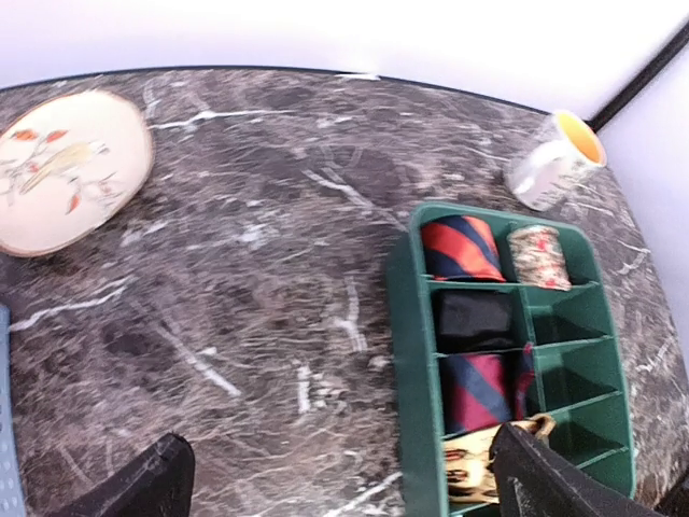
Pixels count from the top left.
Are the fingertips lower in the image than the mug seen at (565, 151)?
Yes.
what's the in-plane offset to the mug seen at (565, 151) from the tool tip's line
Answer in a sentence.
The horizontal and vertical correction to target the mug seen at (565, 151) is 10.3 inches right and 2.2 inches up.
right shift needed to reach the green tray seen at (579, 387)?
Yes.
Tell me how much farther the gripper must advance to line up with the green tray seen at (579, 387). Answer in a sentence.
Along where the gripper points, the separation between its tips and the green tray seen at (579, 387) is 7.2 inches.
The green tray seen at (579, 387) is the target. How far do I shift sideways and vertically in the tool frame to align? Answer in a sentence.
To line the gripper up with the green tray seen at (579, 387) in its own frame, it should move 10.4 inches right and 6.8 inches down.
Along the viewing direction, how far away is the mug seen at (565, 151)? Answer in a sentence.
The z-distance from the camera to the mug seen at (565, 151) is 14.1 inches.
